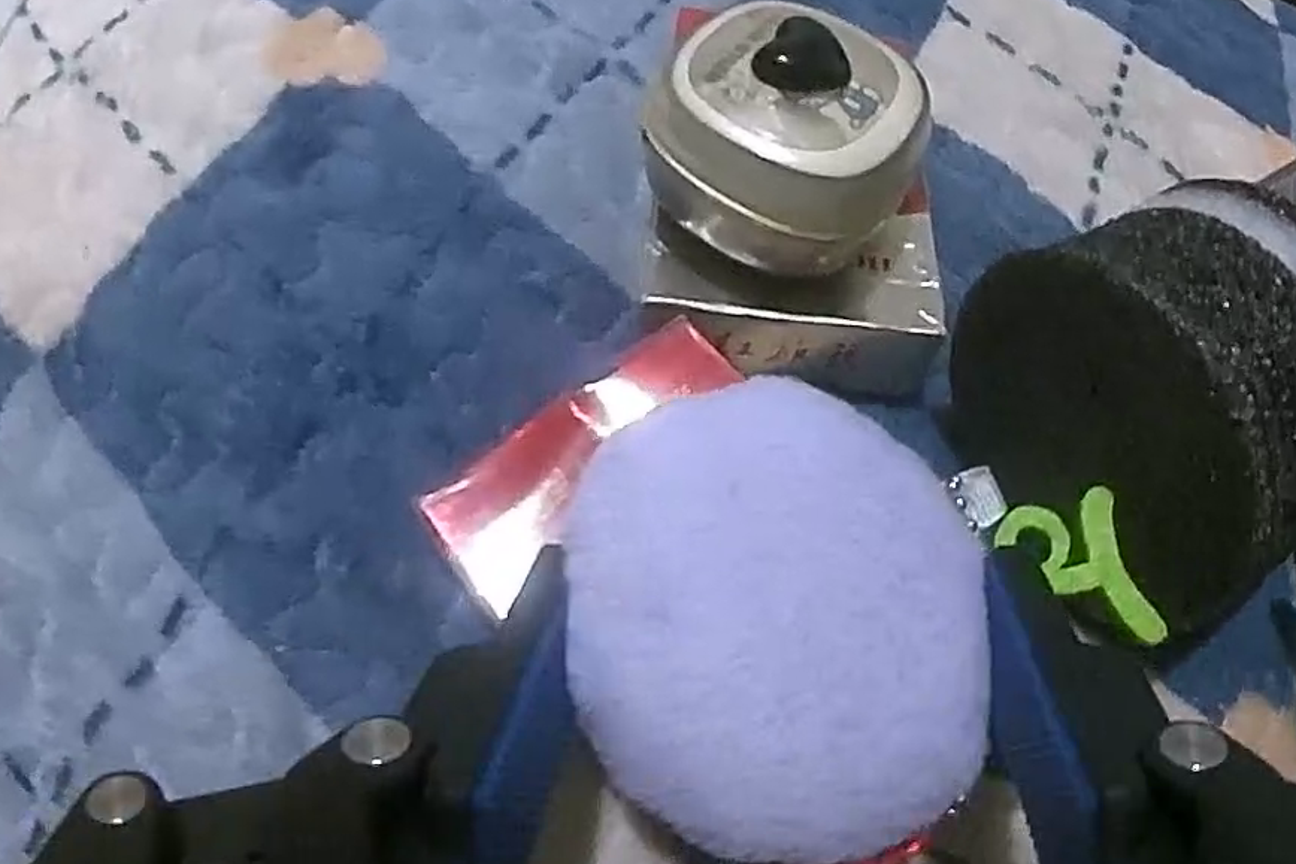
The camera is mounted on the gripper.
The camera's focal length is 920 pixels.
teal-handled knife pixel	Not found.
